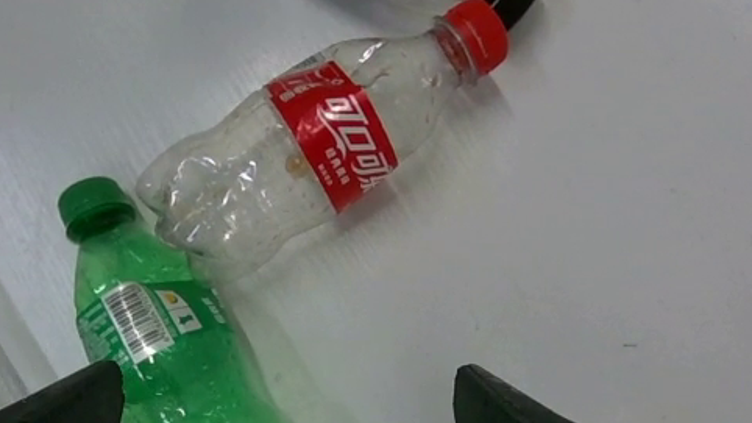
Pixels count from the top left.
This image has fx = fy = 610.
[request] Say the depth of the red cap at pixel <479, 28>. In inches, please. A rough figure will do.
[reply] 9 inches
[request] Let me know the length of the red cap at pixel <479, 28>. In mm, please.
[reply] 29 millimeters
